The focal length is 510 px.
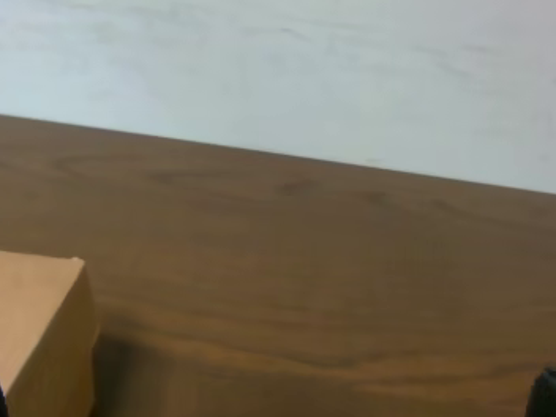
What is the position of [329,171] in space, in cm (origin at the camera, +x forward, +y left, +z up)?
(59.5, -5.8, 4.2)

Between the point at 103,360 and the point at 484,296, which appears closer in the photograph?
the point at 103,360

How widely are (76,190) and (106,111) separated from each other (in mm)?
156

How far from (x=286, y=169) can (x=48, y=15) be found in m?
0.310

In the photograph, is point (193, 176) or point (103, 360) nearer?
point (103, 360)

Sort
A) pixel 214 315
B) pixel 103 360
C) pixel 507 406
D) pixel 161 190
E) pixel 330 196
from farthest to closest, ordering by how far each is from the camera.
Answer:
1. pixel 330 196
2. pixel 161 190
3. pixel 214 315
4. pixel 103 360
5. pixel 507 406

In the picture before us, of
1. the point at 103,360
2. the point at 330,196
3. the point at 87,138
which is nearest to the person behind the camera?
the point at 103,360

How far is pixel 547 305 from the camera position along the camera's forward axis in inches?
16.70

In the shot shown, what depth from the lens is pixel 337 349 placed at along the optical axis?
346mm

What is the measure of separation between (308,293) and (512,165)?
0.355 metres

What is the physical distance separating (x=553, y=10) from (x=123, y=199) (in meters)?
0.472

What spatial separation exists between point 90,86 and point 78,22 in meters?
0.069

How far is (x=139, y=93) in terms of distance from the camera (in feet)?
1.928

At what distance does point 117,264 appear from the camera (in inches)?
15.33

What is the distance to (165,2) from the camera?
0.541 m

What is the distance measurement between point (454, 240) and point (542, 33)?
9.64 inches

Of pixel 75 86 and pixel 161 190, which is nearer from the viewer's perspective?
pixel 161 190

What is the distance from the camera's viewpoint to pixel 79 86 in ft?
1.920

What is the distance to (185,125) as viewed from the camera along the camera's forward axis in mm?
603

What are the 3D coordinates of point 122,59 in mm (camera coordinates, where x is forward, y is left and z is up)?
(570, 175, 166)

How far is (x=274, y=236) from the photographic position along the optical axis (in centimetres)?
45.9

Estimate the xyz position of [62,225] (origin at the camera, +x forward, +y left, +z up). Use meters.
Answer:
(0.425, 0.183, -0.014)

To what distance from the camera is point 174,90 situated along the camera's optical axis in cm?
58.5
